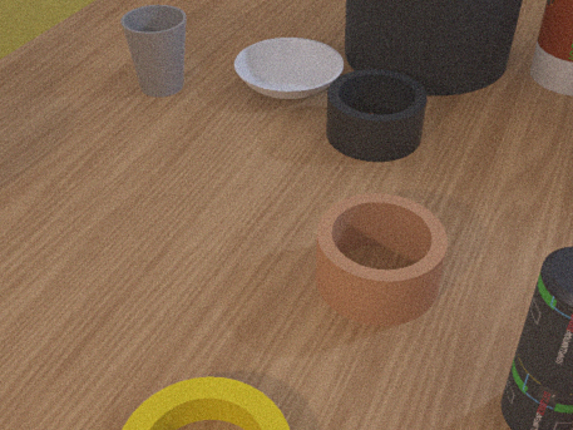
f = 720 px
### Which is at less depth: the point at (50, 54) or the point at (539, 250)? Format: JSON
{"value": "point at (539, 250)"}

### Is distance camera to the bowl at pixel (289, 67) smaller than 2m? Format: JSON
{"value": true}

### Find the depth of the cup at pixel (157, 48). In meters, please. Format: JSON
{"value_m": 0.744}

### Is the point at (265, 78) nearer than 0.5m to the camera or not? Format: JSON
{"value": false}

### The bowl at pixel (289, 67) to the cup at pixel (157, 48), how far (meters)? Format: JSON
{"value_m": 0.165}

### The point at (285, 82) — depth (meters)? Format: JSON
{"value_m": 0.808}

### Based on this photo, what's the distance between the point at (285, 82) and the point at (539, 250) (meters)? Format: JSON
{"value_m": 0.343}

